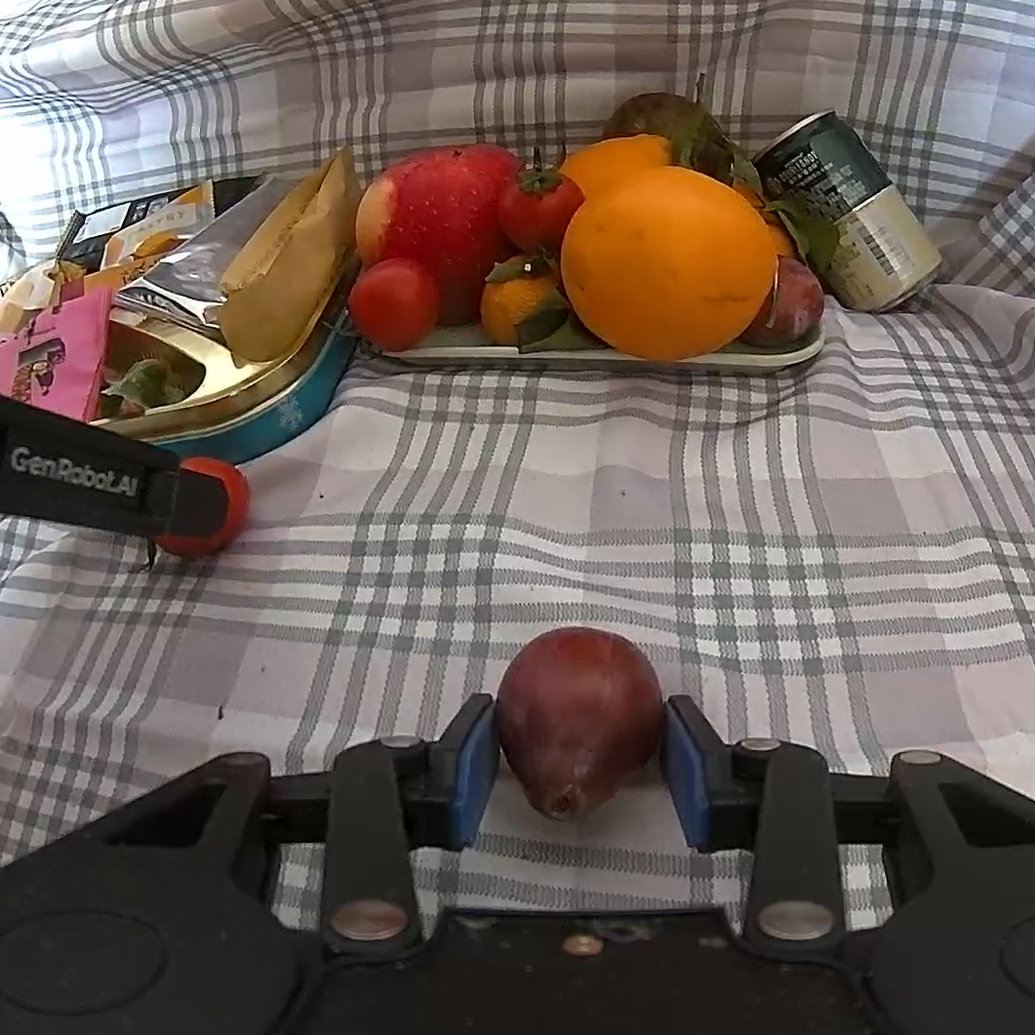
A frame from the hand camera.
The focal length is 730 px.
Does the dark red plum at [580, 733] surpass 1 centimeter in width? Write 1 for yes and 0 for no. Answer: 1
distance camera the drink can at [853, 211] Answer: About 29.9 centimeters from the camera.
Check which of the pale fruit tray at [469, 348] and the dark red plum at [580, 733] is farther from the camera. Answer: The pale fruit tray is the farther one.
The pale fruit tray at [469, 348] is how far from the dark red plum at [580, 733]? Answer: That's roughly 18.6 centimeters.
